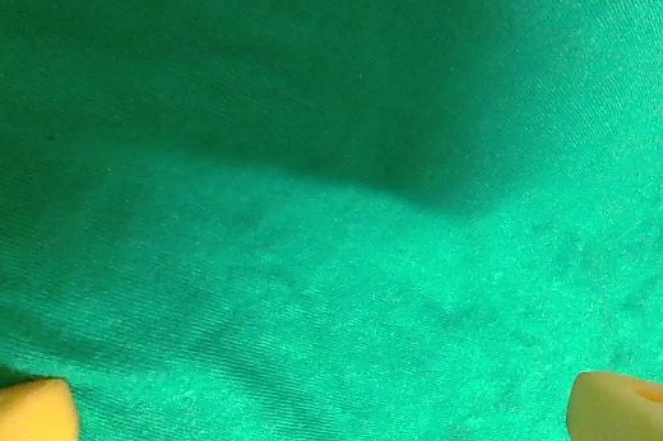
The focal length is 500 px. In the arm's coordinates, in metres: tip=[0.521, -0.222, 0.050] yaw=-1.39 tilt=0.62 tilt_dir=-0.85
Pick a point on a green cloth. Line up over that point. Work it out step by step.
Green cloth: at (316, 185)
Where the gripper would land: (266, 354)
Gap right in the image ≈ 0.014 m
Gap up in the image ≈ 0.038 m
Image right, in the arm's axes = (cos(yaw), sin(yaw)) = (cos(-1.39), sin(-1.39)) = (0.180, -0.984)
Image up, in the arm's axes = (-sin(yaw), cos(yaw)) = (0.984, 0.180)
Move = gap right × image right + gap up × image up = 0.014 × (0.180, -0.984) + 0.038 × (0.984, 0.180) = (0.040, -0.007) m
Goal = tip + move = (0.521, -0.222) + (0.040, -0.007) = (0.561, -0.229) m
Length of the move = √(0.040² + (-0.007)²) = 0.041 m
Lined up before the move (within 0.02 m)? 0.041 ≥ 0.02, so no
